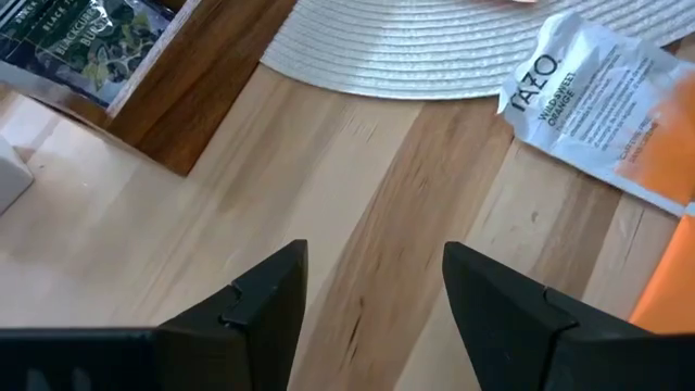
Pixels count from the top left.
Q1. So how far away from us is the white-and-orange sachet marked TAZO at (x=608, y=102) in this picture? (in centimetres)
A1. 14.5 centimetres.

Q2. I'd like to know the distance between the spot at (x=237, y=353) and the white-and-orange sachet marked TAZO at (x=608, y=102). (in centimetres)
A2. About 16.8 centimetres.

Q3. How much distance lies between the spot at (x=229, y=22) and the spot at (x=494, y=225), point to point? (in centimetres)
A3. Close to 16.4 centimetres.

